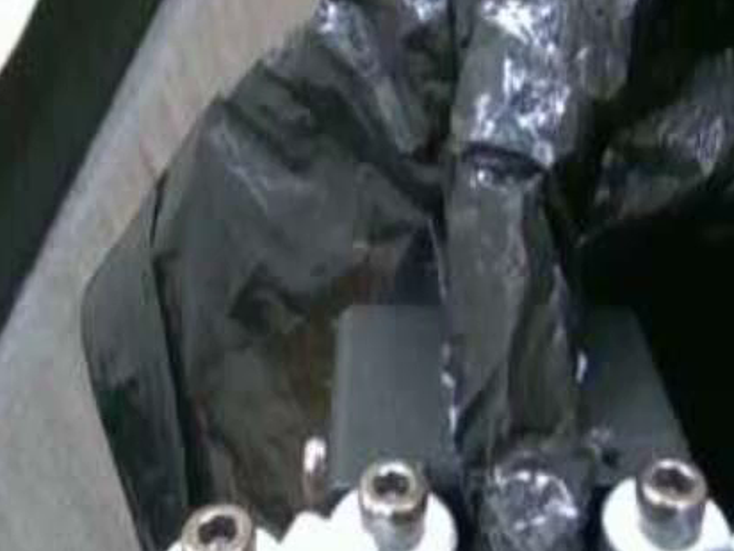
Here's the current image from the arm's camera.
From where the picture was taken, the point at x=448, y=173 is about 11 cm away.
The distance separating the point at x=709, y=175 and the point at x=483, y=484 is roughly 8 cm.
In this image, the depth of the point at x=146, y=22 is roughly 55 cm.
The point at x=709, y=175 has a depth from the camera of 16 cm.
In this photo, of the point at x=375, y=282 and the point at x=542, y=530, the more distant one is the point at x=375, y=282.
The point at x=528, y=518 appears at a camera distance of 9 cm.
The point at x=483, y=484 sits 10 cm from the camera.
